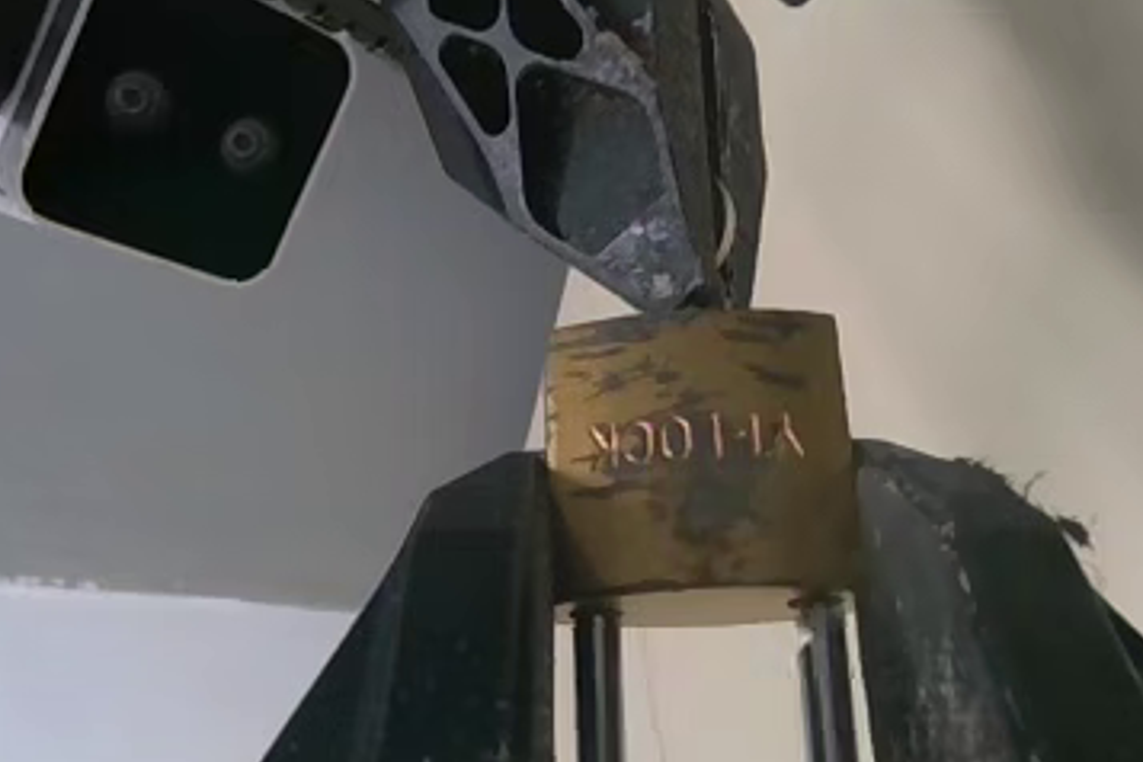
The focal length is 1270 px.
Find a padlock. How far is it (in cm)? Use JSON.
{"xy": [699, 433], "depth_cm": 9.5}
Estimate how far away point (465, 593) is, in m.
0.076
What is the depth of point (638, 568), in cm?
9.5
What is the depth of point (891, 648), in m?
0.091
